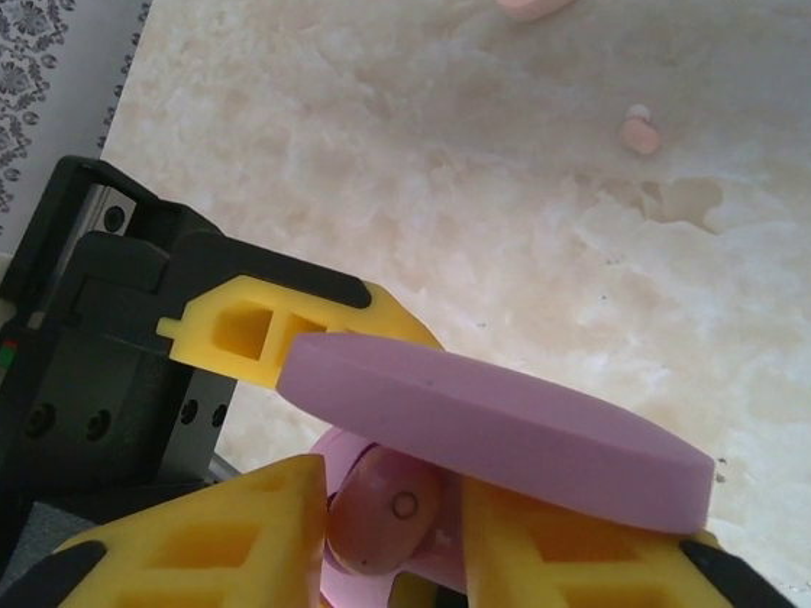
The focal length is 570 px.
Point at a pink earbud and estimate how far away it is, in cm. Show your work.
Location: (384, 507)
Edge pixels: (341, 486), (422, 537)
Apparent size = √((422 − 341)² + (537 − 486)²) = 96 px
Actual size ≈ 1.5 cm
Distance from the camera = focal length × actual size / apparent size = 570 × 1.5 / 96 = 8.9 cm
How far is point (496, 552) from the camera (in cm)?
6.5
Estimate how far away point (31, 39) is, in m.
0.546
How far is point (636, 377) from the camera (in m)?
0.296
